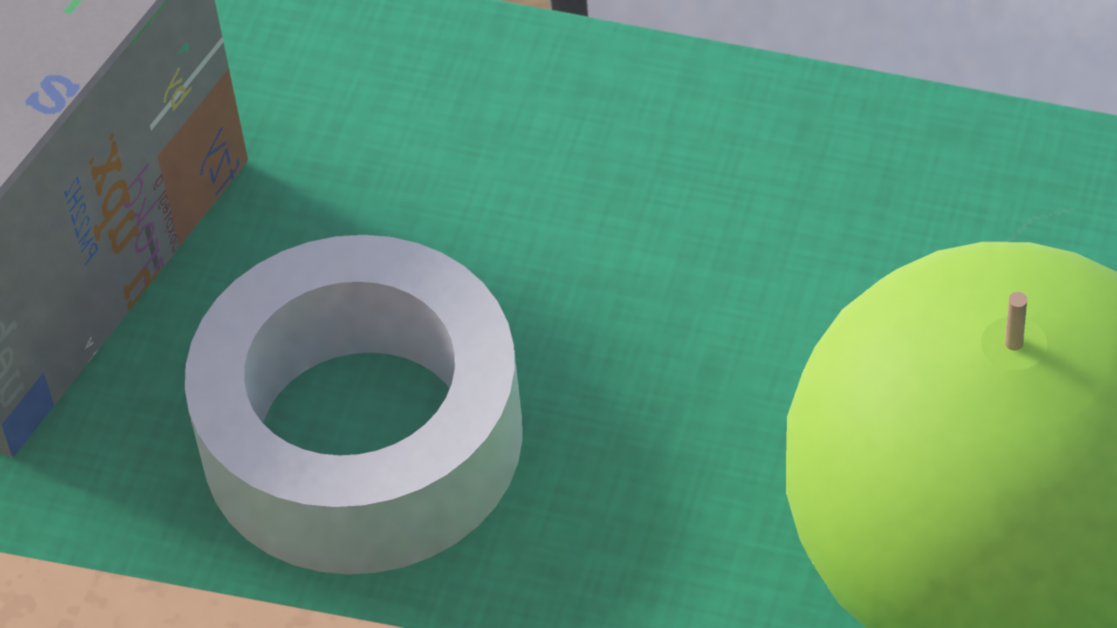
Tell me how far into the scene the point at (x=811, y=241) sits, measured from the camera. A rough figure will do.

approximately 0.54 m

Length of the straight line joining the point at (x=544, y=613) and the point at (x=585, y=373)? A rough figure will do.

approximately 0.04 m

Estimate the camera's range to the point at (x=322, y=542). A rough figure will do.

approximately 0.50 m

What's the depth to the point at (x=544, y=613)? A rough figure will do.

approximately 0.50 m

